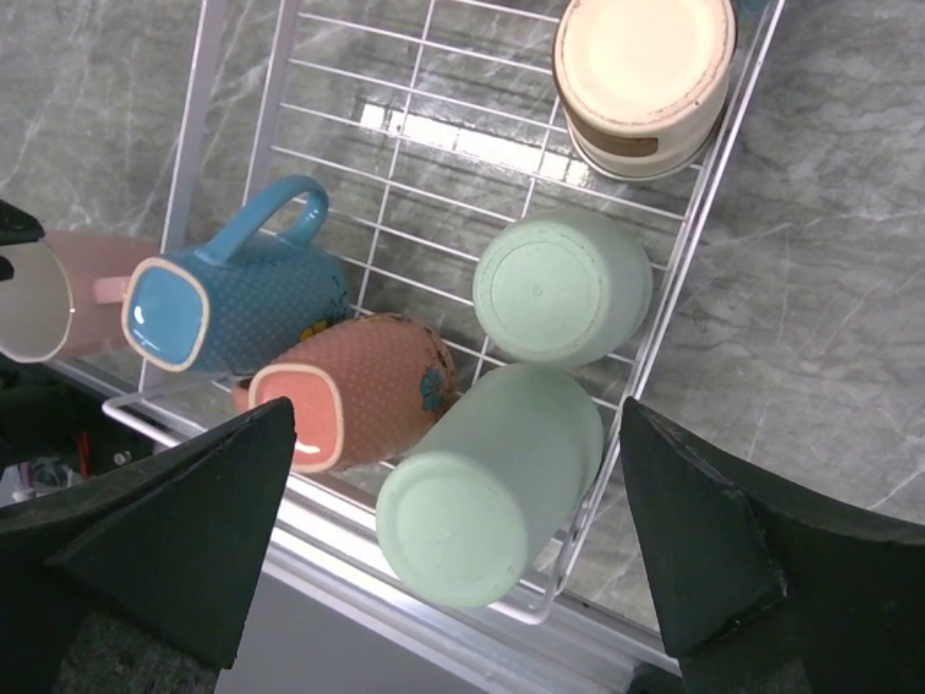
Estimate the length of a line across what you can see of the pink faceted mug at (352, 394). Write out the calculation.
Actual size ~ 7.0 cm
Edges: (313, 335), (393, 454)
Size in pixels = sqrt((393 - 313)**2 + (454 - 335)**2) = 143 px
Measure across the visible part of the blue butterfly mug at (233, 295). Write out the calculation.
Actual size ~ 11.0 cm
Edges: (139, 352), (314, 247)
Size in pixels = sqrt((314 - 139)**2 + (352 - 247)**2) = 204 px
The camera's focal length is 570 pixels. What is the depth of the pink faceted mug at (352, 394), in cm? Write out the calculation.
Depth = focal length * actual size / size in pixels = 570 * 7.0 / 143 = 27.9 cm
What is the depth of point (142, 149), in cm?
44.1
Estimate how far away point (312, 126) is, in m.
0.395
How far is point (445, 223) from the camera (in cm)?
37.5
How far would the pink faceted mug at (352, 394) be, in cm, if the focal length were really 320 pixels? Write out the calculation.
Depth = focal length * actual size / size in pixels = 320 * 7.0 / 143 = 15.7 cm
